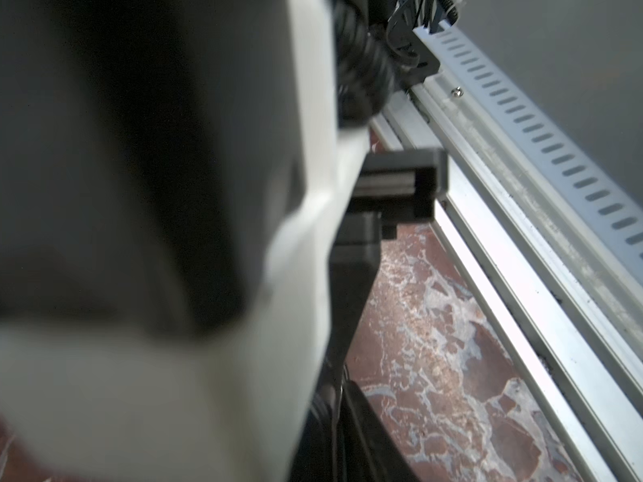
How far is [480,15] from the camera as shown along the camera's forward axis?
0.995ft

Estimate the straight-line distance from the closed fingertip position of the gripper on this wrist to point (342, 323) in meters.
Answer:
0.03

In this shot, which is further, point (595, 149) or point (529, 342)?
point (595, 149)

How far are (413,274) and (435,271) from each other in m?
0.01

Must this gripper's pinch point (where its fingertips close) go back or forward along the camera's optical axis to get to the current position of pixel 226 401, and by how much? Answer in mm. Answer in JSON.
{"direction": "back", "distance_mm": 60}

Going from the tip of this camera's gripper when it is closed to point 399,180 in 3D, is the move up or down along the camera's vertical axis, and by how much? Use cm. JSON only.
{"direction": "up", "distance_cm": 6.9}

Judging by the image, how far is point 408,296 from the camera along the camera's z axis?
0.18 m

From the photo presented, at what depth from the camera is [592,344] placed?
0.566ft

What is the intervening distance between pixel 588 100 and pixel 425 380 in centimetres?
26.1

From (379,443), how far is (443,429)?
4.50 inches

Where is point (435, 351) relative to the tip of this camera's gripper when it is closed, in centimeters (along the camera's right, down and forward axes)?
(7.7, 1.2, 7.7)

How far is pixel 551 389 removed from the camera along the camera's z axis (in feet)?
0.53

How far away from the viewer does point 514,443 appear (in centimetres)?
15.2

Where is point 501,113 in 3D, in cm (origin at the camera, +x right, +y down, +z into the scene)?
(15.1, -10.0, 24.3)

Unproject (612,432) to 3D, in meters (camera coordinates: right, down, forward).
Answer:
(0.148, 0.092, 0.154)

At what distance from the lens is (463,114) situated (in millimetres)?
243

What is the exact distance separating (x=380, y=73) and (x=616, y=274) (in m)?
0.21

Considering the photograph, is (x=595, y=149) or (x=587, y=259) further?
(x=595, y=149)

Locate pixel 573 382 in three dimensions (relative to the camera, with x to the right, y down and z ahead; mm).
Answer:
(138, 73, 164)

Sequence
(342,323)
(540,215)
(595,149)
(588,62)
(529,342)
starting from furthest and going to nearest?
(588,62) → (595,149) → (540,215) → (529,342) → (342,323)

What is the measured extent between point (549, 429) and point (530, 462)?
0.02 metres

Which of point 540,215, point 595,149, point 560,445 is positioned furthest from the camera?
point 595,149

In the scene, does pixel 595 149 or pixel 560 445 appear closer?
pixel 560 445

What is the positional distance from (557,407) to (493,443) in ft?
0.13

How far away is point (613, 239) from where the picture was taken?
196 mm

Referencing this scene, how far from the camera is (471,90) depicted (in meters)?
0.26

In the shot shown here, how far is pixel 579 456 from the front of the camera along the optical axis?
0.15m
